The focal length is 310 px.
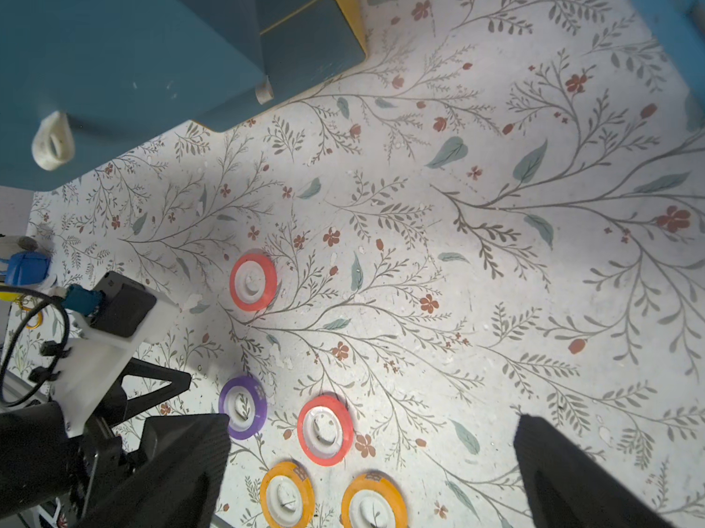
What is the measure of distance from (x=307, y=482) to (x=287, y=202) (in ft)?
0.800

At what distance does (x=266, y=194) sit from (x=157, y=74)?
0.672ft

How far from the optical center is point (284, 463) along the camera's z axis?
29.9cm

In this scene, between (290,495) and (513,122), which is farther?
(290,495)

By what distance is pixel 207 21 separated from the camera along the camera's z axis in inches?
4.31

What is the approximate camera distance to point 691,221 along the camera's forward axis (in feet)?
0.596

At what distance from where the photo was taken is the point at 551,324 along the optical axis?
21.2cm

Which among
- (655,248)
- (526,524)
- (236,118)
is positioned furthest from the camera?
(236,118)

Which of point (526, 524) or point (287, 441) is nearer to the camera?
point (526, 524)

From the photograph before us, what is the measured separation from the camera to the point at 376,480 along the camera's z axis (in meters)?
0.257

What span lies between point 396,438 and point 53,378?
26.0cm

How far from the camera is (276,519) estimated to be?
293mm

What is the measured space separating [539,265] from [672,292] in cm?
7.5

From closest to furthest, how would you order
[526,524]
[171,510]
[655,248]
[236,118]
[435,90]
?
[171,510] → [655,248] → [526,524] → [435,90] → [236,118]

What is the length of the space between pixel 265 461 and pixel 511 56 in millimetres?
395

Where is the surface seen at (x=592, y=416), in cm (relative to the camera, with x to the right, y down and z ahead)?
(15.9, 9.4, 19.9)

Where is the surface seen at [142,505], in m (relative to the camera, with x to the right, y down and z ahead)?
(-0.043, 0.047, 0.069)

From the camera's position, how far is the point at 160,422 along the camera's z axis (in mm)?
241

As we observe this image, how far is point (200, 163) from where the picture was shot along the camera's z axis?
1.246 feet

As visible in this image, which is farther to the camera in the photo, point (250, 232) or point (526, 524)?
point (250, 232)

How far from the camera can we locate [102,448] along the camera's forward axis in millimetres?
219

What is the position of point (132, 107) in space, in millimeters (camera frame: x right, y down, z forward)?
(-97, -65, 144)

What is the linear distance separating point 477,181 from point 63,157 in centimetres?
24.4
